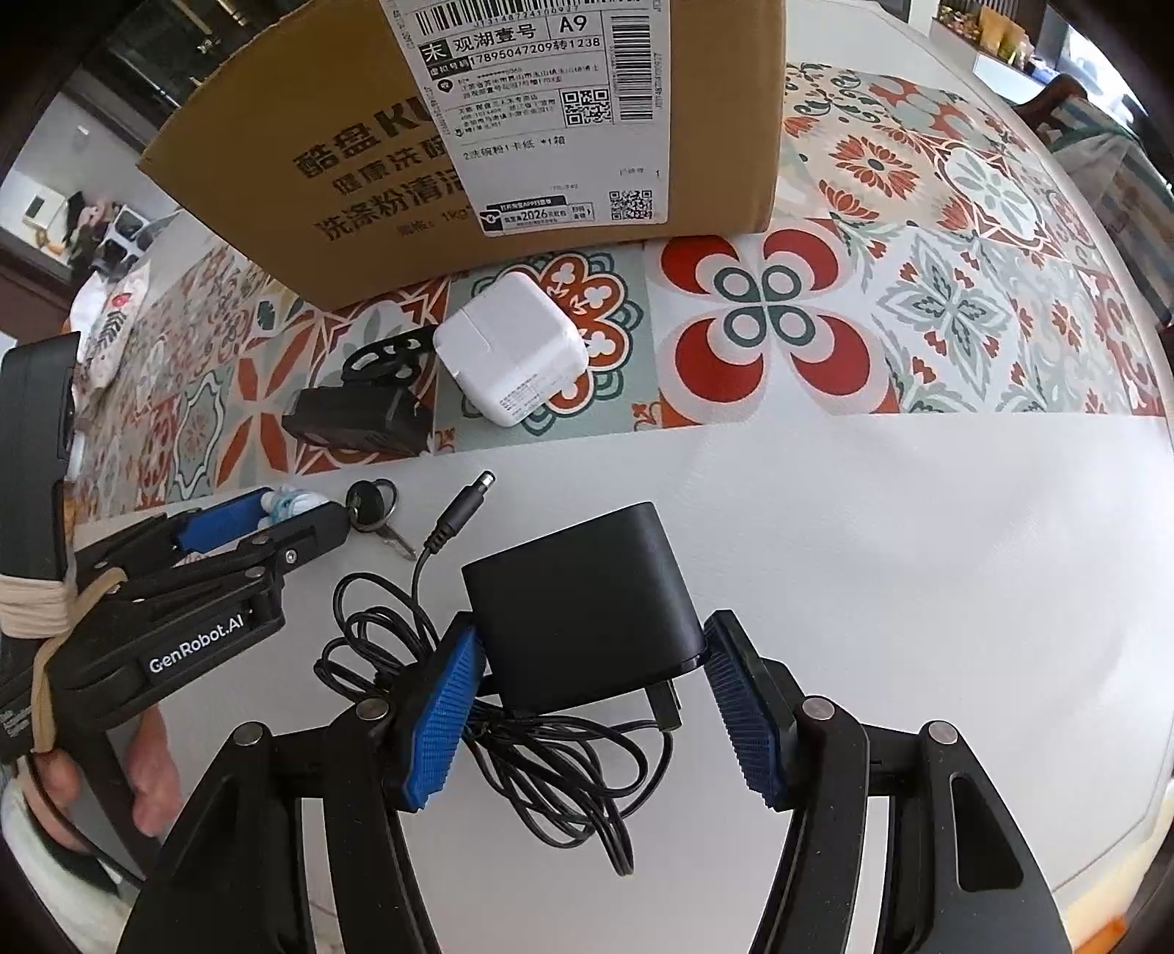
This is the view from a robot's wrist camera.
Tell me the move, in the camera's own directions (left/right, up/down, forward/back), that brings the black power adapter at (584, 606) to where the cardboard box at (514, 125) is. 0.02 m left, then 0.15 m up, then 0.01 m forward
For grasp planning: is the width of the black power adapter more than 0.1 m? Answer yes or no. no
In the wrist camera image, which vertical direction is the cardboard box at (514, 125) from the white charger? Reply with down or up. up
